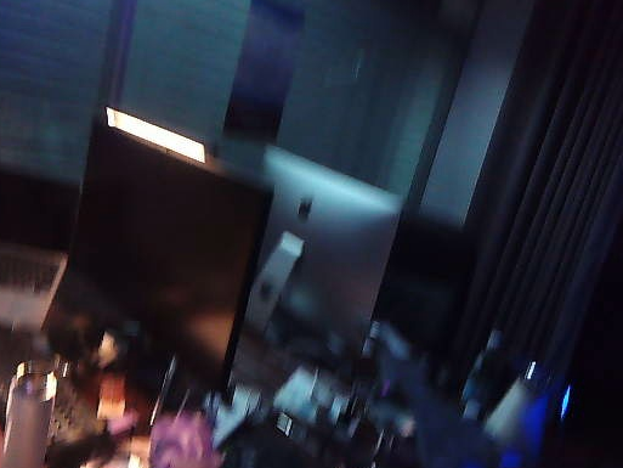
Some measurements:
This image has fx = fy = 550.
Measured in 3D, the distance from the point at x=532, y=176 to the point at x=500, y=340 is 1.64 metres.
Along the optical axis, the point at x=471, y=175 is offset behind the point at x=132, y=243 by 1.92 metres.
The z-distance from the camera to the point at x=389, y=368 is 1.14 metres.
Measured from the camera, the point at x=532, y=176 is 2.95 metres away.
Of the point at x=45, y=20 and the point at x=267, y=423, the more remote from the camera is the point at x=45, y=20.
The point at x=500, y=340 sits 1.57 metres from the camera.
